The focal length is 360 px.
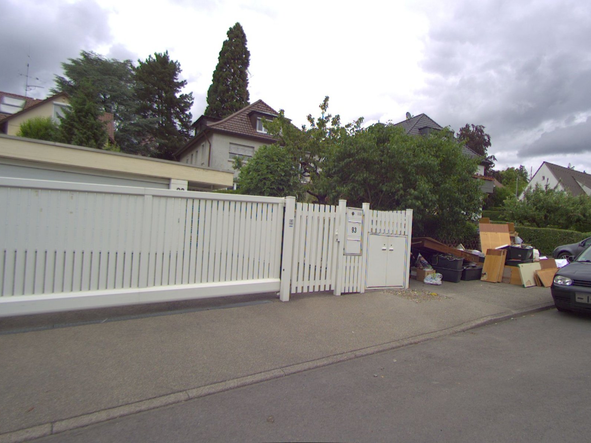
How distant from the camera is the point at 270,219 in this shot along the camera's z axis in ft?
20.3

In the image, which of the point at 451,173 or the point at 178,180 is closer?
the point at 451,173

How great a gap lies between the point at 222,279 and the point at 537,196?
2394 cm

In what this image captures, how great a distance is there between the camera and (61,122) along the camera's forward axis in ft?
54.1

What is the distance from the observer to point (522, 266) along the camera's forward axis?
9173 millimetres

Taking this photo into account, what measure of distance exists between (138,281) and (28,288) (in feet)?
3.97

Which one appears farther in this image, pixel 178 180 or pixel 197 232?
pixel 178 180

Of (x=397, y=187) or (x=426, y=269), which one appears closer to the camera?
(x=397, y=187)

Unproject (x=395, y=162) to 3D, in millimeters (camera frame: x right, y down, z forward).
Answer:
(2432, -1389, 8787)

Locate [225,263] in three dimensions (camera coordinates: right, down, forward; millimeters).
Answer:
(-1104, 632, 5756)

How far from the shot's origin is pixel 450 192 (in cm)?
886

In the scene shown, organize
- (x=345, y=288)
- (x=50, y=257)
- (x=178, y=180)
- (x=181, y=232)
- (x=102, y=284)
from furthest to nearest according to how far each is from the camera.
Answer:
(x=178, y=180), (x=345, y=288), (x=181, y=232), (x=102, y=284), (x=50, y=257)

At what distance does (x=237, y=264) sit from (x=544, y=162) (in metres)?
66.2

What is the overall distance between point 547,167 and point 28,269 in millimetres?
68915

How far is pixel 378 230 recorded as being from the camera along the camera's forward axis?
737cm

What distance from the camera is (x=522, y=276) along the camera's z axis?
910cm

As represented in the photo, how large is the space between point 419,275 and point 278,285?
14.3ft

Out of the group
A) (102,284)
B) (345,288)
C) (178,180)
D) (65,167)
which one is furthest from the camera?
(178,180)

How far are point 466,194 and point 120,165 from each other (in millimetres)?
9733

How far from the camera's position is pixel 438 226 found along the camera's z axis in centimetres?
1134

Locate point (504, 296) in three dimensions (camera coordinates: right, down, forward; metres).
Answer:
(4.33, 1.51, 7.42)

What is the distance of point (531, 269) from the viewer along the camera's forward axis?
9.30 meters

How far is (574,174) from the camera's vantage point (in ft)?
200
